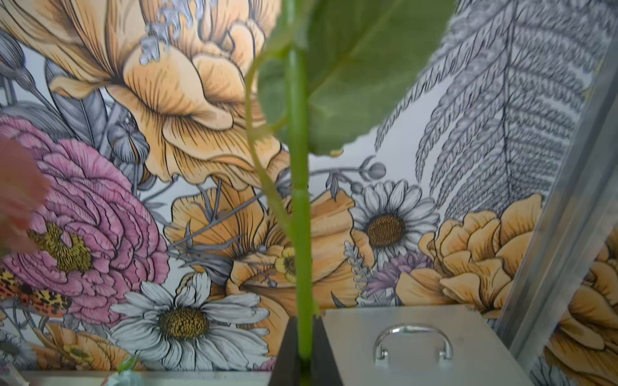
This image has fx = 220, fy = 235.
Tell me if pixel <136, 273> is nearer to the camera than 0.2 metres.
no

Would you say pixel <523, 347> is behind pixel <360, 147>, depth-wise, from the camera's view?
yes

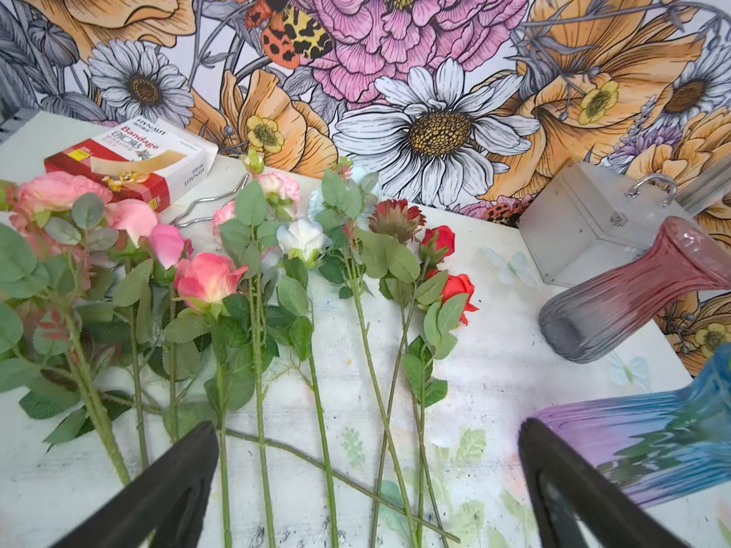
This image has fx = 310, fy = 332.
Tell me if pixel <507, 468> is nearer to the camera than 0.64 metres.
yes

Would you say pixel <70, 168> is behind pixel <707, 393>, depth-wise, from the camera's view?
yes

